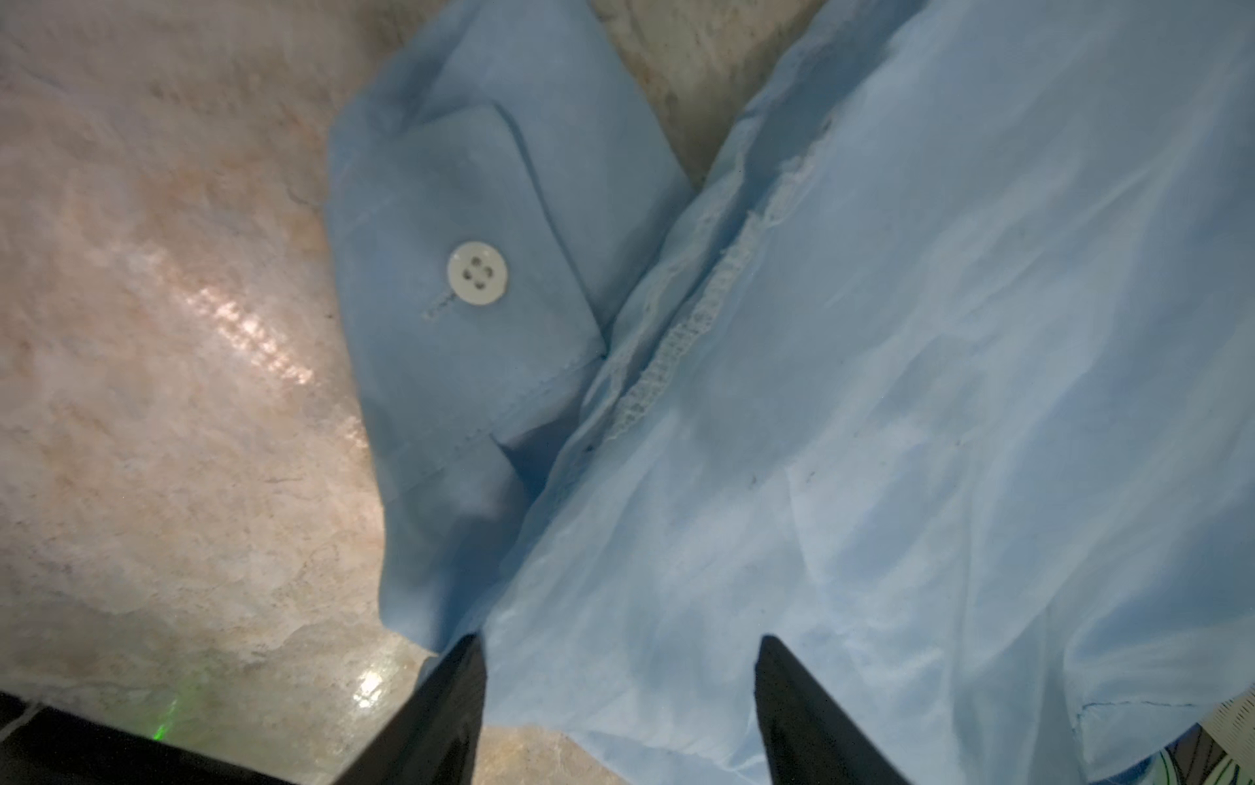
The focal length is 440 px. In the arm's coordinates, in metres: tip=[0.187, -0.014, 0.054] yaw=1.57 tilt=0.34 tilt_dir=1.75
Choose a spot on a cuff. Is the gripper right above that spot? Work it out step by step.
Cuff: at (461, 224)
Spot straight below the gripper: (566, 529)
Gap right in the picture ≈ -0.020 m
Gap up in the picture ≈ 0.080 m
Picture right, in the arm's axes = (cos(yaw), sin(yaw)) = (cos(1.57), sin(1.57)) = (0.001, 1.000)
Picture up, in the arm's axes = (-sin(yaw), cos(yaw)) = (-1.000, 0.001)
Move = gap right × picture right + gap up × picture up = -0.020 × (0.001, 1.000) + 0.080 × (-1.000, 0.001) = (-0.080, -0.020) m
New position = tip + move = (0.187, -0.014) + (-0.080, -0.020) = (0.107, -0.034) m
Distance to move = √((-0.080)² + (-0.020)²) = 0.082 m
Lined up (within 0.02 m)? 0.082 ≥ 0.02, so no
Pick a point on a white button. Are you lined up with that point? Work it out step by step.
White button: at (478, 273)
Spot straight below the gripper: (566, 529)
Gap right in the picture ≈ -0.017 m
Gap up in the picture ≈ 0.070 m
Picture right, in the arm's axes = (cos(yaw), sin(yaw)) = (cos(1.57), sin(1.57)) = (0.001, 1.000)
Picture up, in the arm's axes = (-sin(yaw), cos(yaw)) = (-1.000, 0.001)
Move = gap right × picture right + gap up × picture up = -0.017 × (0.001, 1.000) + 0.070 × (-1.000, 0.001) = (-0.070, -0.017) m
New position = tip + move = (0.187, -0.014) + (-0.070, -0.017) = (0.117, -0.031) m
Distance to move = √((-0.070)² + (-0.017)²) = 0.072 m
Lined up (within 0.02 m)? 0.072 ≥ 0.02, so no
